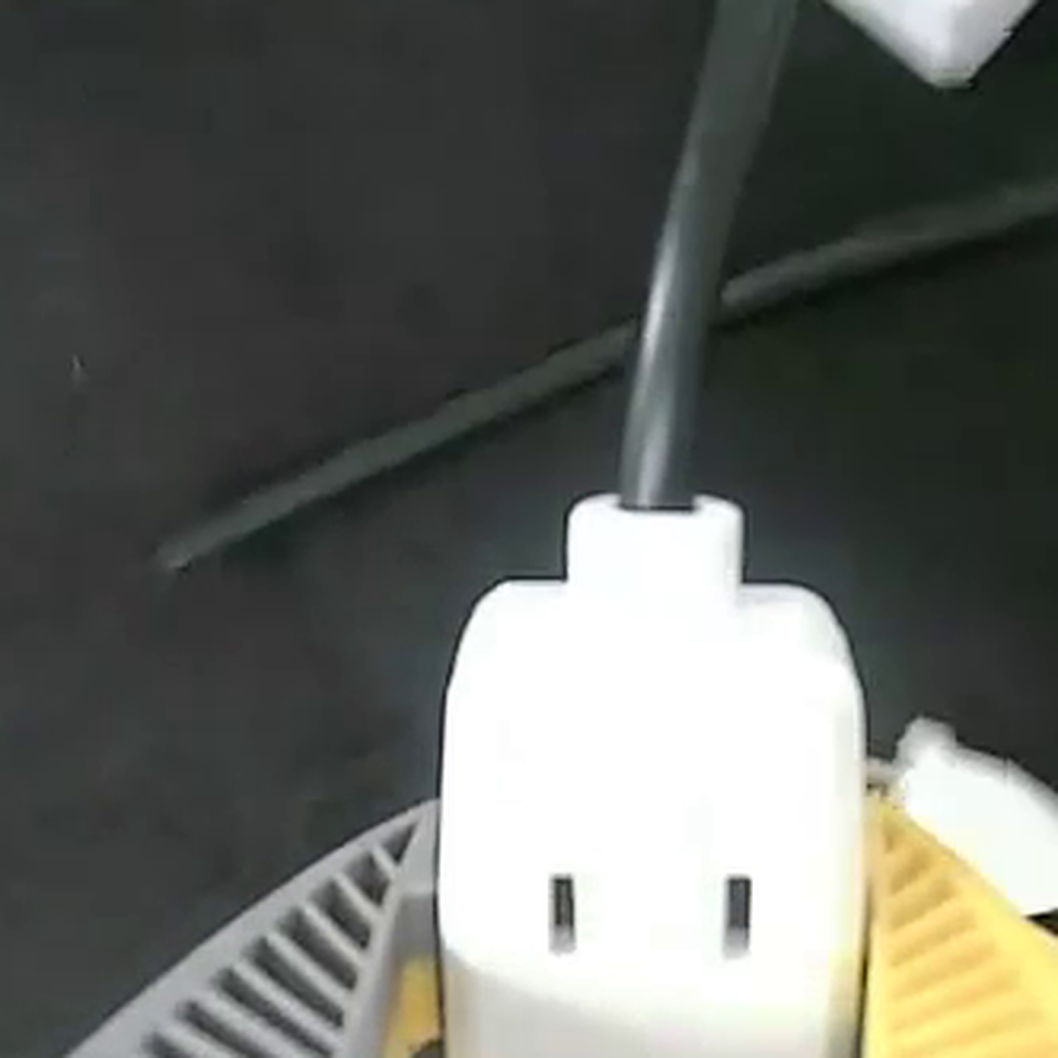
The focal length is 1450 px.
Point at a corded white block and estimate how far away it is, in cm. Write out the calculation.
Pixel: (651, 715)
Edge pixels: (441, 879), (862, 879)
Size in the image = 862 - 441 = 421 px
Physical size ~ 3.2 cm
Distance from the camera = focal length * physical size / size in the image = 1450 * 3.2 / 421 = 11.0 cm
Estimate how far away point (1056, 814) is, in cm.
17.2
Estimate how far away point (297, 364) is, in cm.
19.0
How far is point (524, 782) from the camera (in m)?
0.111
